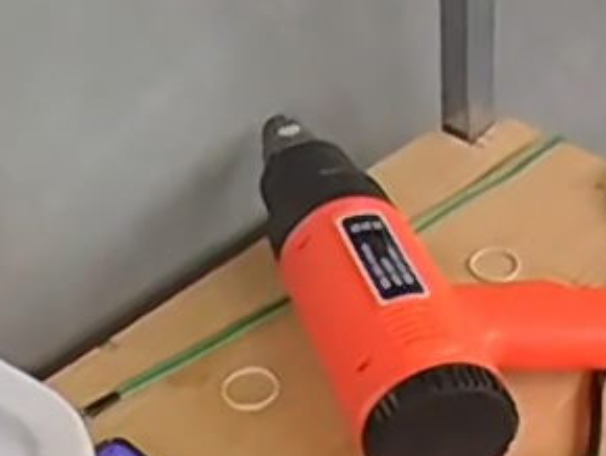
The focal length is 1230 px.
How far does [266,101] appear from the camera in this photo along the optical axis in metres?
0.79

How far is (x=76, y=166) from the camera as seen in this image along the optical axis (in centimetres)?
69.5

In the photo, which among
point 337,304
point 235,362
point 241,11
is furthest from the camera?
point 241,11

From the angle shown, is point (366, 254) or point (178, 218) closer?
point (366, 254)

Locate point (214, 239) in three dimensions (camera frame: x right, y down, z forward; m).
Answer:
(-0.055, 0.008, 0.796)

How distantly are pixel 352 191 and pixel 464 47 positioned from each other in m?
0.18

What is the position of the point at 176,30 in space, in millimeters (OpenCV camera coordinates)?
(-70, -111, 724)

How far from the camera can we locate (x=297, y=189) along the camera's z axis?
0.67m

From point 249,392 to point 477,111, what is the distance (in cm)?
27.9

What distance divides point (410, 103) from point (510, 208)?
216mm

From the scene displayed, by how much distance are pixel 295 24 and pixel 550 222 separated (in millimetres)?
216

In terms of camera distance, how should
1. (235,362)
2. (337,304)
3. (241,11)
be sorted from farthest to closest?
1. (241,11)
2. (235,362)
3. (337,304)

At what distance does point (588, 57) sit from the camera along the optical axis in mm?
1095

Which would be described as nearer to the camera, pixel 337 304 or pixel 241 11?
pixel 337 304

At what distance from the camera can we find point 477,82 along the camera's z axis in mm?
801

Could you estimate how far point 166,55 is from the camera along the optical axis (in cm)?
72.1

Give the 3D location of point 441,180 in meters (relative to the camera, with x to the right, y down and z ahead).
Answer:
(0.092, -0.031, 0.813)

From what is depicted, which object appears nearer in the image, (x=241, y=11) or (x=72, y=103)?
(x=72, y=103)

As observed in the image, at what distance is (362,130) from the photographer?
34.12 inches

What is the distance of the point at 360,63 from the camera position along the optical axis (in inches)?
33.61

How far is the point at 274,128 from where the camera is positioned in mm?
747

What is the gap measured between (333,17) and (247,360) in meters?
0.28

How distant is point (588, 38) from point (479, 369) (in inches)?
24.67
